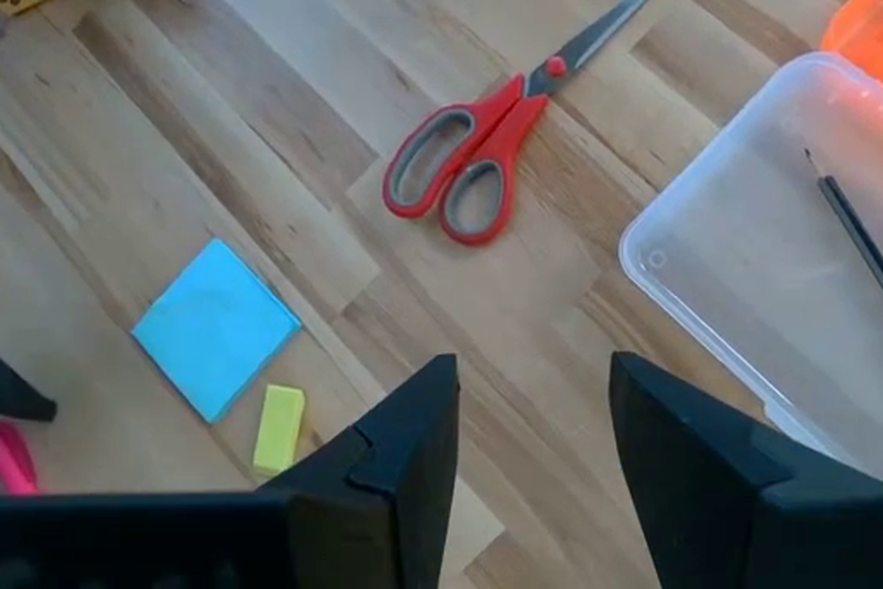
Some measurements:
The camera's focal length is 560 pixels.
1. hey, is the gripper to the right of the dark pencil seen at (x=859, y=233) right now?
no
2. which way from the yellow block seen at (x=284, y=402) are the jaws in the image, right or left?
right
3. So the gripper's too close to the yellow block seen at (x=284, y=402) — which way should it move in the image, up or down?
up
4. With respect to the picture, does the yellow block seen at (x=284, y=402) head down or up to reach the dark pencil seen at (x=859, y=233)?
up
